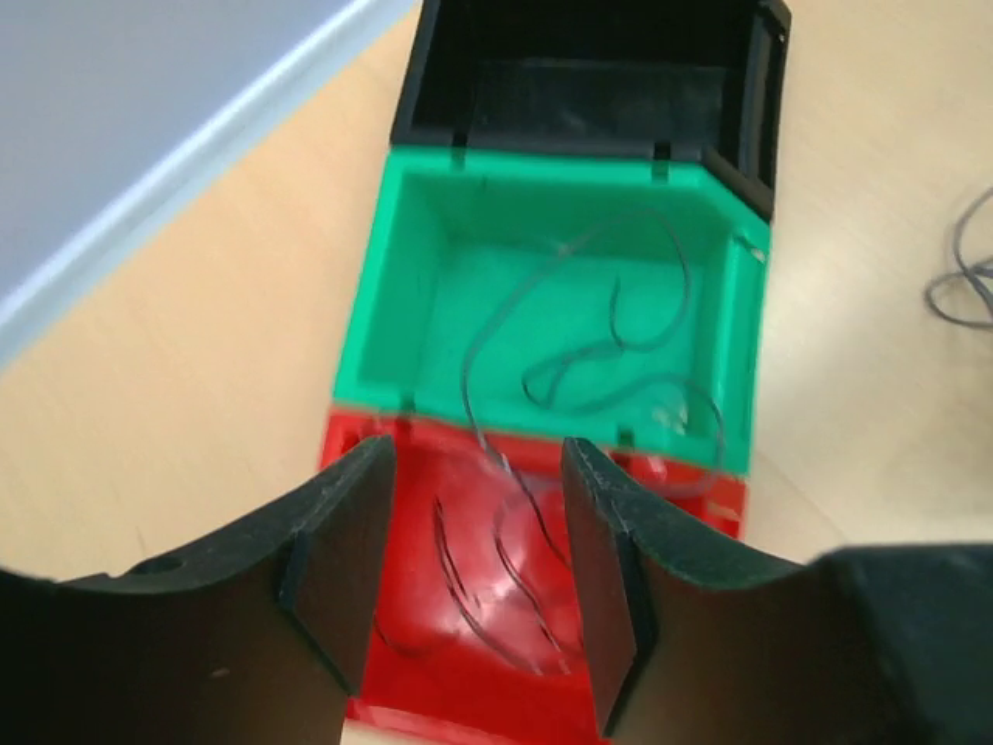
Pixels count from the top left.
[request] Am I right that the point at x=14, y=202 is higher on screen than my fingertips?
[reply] Yes.
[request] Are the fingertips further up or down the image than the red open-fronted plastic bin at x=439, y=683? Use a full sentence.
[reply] The fingertips are further up in the image.
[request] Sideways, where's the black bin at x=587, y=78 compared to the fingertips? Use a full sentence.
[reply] The lateral offset of the black bin at x=587, y=78 from the gripper fingertips is 5.8 centimeters right.
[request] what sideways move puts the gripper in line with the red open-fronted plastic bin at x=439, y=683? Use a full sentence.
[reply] Seen from the wrist camera, the red open-fronted plastic bin at x=439, y=683 is offset from the fingertips by 2.1 centimeters left.
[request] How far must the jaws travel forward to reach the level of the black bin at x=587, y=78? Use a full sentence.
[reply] Moving straight along its axis, the tool tip reaches the level of the black bin at x=587, y=78 after 28.1 centimeters.
